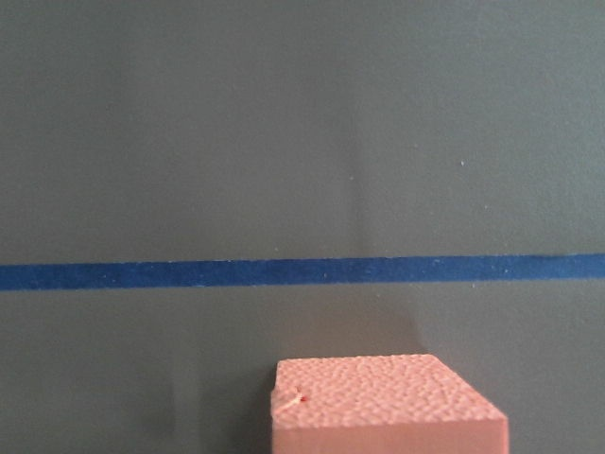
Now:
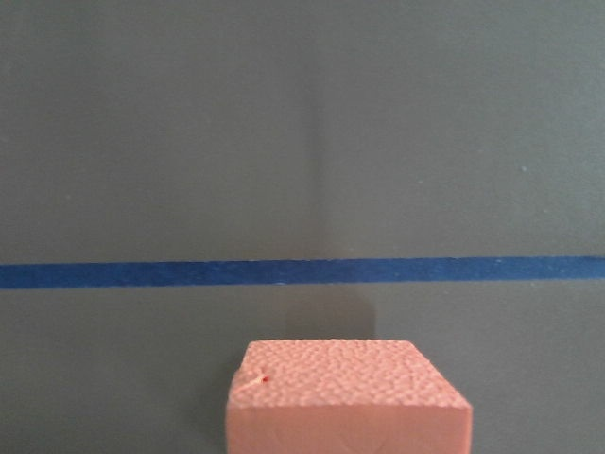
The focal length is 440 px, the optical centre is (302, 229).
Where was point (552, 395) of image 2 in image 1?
[503, 409]
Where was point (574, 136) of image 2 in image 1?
[514, 128]
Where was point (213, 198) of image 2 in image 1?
[131, 197]
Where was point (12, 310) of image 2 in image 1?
out of view
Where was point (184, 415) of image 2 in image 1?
[100, 429]
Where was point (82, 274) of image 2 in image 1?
out of view
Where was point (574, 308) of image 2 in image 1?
[523, 312]
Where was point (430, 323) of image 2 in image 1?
[364, 328]
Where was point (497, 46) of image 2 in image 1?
[428, 37]
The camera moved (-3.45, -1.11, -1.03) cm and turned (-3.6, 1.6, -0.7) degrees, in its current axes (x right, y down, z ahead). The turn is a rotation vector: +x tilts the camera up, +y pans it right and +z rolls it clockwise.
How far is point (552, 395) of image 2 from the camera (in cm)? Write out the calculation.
Match in image 1: (503, 409)
Lens distortion: small
Corrected for the turn = (503, 409) rotated by (3.6, -1.6, 0.7) degrees = (482, 378)
Disparity in x = 482 - 552 = -70 px
Pixels from centre = 482 - 302 = 180 px
Depth = (focal length * move right - pixels from centre * move ahead) / disparity = (440 * (-3.45) - 180 * (-1.03)) / (-70) = (-1518 - (-185.4)) / (-70) = -1332.6 / (-70) = 19.0 cm
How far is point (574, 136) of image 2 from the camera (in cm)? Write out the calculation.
Match in image 1: (514, 128)
Lens distortion: small
Corrected for the turn = (514, 128) rotated by (3.6, -1.6, 0.7) degrees = (504, 103)
Disparity in x = 504 - 574 = -70 px
Pixels from centre = 504 - 302 = 202 px
Depth = (focal length * move right - pixels from centre * move ahead) / disparity = (440 * (-3.45) - 202 * (-1.03)) / (-70) = (-1518 - (-208.06)) / (-70) = -1309.94 / (-70) = 18.7 cm
